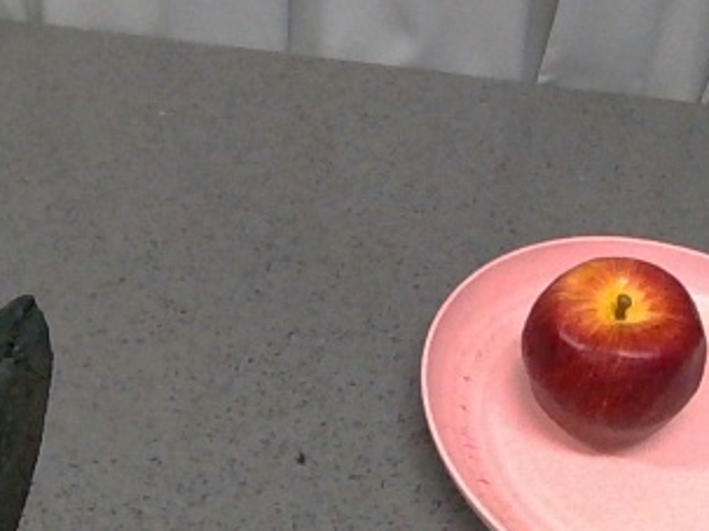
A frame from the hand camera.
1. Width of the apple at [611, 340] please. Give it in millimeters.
about 84 mm
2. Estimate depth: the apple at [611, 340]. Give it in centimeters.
about 40.0 cm
